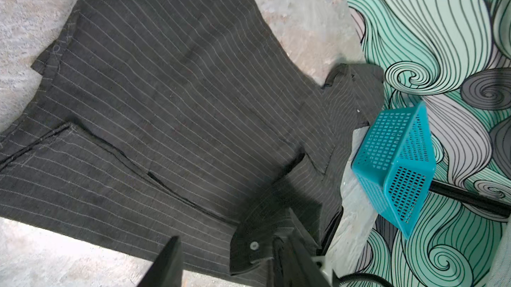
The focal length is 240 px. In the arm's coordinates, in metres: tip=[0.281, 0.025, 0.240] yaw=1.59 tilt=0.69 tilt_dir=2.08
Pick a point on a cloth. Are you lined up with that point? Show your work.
Cloth: pixel (175, 132)
Going straight down, the gripper lands at: (114, 129)
Gap right in the picture: about 0.074 m
Gap up in the picture: about -0.014 m
Picture right, in the arm's axes = (cos(yaw), sin(yaw)) = (cos(1.59), sin(1.59)) = (-0.019, 1.000)
Picture up, in the arm's axes = (-sin(yaw), cos(yaw)) = (-1.000, -0.019)
Move = gap right * picture right + gap up * picture up = 0.074 * (-0.019, 1.000) + (-0.014) * (-1.000, -0.019) = (0.013, 0.074) m
Target = tip + move = (0.281, 0.025) + (0.013, 0.074) = (0.294, 0.099) m
Length of the move = sqrt(0.013^2 + 0.074^2) = 0.075 m
Lined up (within 0.02 m)? 0.075 >= 0.02, so no
